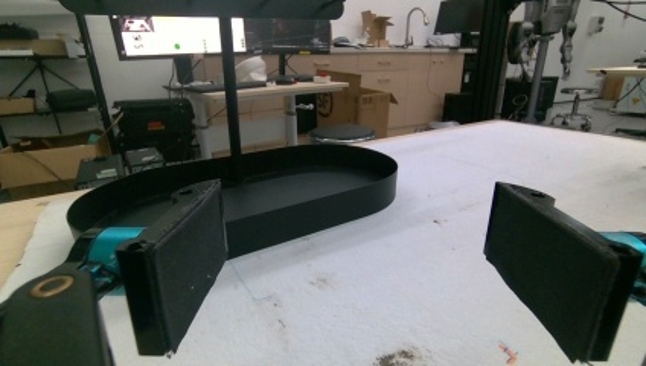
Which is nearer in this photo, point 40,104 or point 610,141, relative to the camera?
point 610,141

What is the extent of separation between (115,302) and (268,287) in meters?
0.094

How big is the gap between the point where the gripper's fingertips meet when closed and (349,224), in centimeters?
17.7

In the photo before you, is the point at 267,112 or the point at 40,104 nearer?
the point at 267,112

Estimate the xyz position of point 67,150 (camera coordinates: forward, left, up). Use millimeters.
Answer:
(2035, 1586, 204)

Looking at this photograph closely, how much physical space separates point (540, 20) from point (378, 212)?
3599mm

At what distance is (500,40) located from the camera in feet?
4.408

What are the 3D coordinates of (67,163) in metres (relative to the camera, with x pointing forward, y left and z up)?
(2.061, 1.606, 0.120)

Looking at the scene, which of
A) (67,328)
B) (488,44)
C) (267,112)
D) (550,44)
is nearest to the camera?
(67,328)

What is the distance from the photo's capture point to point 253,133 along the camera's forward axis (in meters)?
2.022

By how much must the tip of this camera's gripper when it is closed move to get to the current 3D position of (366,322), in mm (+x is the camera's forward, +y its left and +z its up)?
(70, -14, -70)

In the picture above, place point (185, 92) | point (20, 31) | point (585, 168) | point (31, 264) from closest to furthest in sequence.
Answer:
1. point (31, 264)
2. point (585, 168)
3. point (185, 92)
4. point (20, 31)

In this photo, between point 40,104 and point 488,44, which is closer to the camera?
point 488,44

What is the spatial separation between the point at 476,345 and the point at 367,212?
0.494 feet

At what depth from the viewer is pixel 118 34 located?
1384mm

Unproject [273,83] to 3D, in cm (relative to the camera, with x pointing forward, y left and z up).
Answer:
(176.1, 26.5, 53.2)

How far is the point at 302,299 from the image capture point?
20.2 centimetres

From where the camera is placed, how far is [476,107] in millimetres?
1483

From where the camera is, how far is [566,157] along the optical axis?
1.493ft

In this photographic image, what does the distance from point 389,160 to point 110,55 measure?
2.929 metres

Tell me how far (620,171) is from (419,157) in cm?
23.7

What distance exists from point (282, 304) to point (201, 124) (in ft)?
5.648

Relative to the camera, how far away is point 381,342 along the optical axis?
0.560 ft

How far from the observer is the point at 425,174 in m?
0.405

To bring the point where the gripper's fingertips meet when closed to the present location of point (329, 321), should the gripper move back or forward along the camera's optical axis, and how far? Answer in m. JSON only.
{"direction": "forward", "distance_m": 0.071}

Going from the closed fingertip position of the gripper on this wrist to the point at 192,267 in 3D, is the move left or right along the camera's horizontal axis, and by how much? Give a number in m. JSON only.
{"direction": "left", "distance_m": 0.040}

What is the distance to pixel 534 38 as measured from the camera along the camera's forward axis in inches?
124.50
